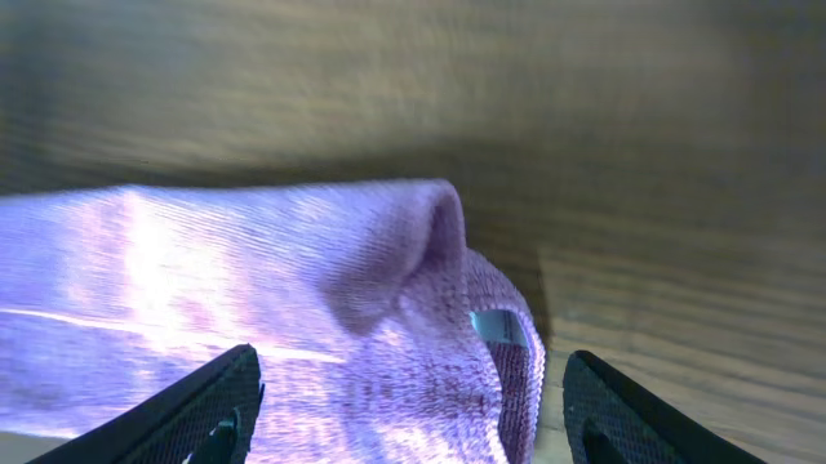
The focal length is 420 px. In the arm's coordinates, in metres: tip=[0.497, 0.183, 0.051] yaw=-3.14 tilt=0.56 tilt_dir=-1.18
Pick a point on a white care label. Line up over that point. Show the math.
White care label: pixel (497, 326)
Going straight down, the gripper lands at: (436, 352)
Error right in the picture ≈ 0.019 m
Error up in the picture ≈ 0.008 m
Picture right, in the arm's axes = (cos(yaw), sin(yaw)) = (cos(-3.14), sin(-3.14)) = (-1.000, -0.002)
Picture up, in the arm's axes = (-sin(yaw), cos(yaw)) = (0.002, -1.000)
Move = error right × picture right + error up × picture up = 0.019 × (-1.000, -0.002) + 0.008 × (0.002, -1.000) = (-0.019, -0.008) m
New position = tip + move = (0.497, 0.183) + (-0.019, -0.008) = (0.478, 0.175) m
Distance to move = √((-0.019)² + (-0.008)²) = 0.021 m
Lined up already (within 0.02 m)? 0.021 ≥ 0.02, so no
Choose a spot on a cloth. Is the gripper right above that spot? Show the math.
Cloth: pixel (325, 272)
Going straight down, the gripper lands at: (436, 352)
Error right in the picture ≈ -0.038 m
Error up in the picture ≈ 0.024 m
Picture right, in the arm's axes = (cos(yaw), sin(yaw)) = (cos(-3.14), sin(-3.14)) = (-1.000, -0.002)
Picture up, in the arm's axes = (-sin(yaw), cos(yaw)) = (0.002, -1.000)
Move = error right × picture right + error up × picture up = -0.038 × (-1.000, -0.002) + 0.024 × (0.002, -1.000) = (0.038, -0.024) m
New position = tip + move = (0.497, 0.183) + (0.038, -0.024) = (0.535, 0.159) m
Distance to move = √(0.038² + (-0.024)²) = 0.045 m
Lined up (within 0.02 m)? 0.045 ≥ 0.02, so no
